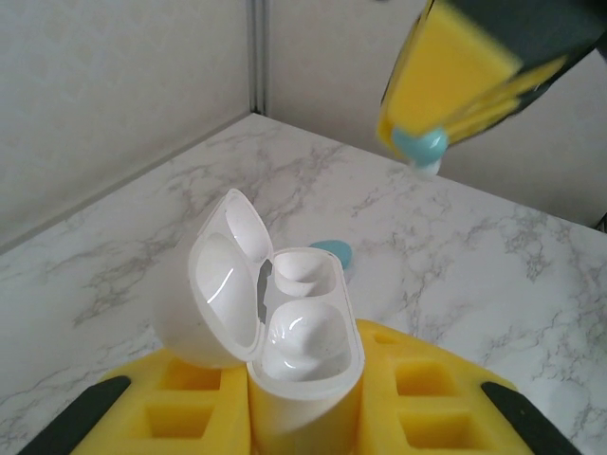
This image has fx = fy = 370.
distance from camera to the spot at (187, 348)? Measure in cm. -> The camera is 6 cm from the spot at (187, 348).
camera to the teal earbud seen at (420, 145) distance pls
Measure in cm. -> Estimated at 14 cm.
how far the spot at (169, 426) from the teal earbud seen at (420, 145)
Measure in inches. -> ~5 in
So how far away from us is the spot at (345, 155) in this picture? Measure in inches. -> Somewhere near 28 in.
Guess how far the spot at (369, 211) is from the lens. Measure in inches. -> Close to 23 in.
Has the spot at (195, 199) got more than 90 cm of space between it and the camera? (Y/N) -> N
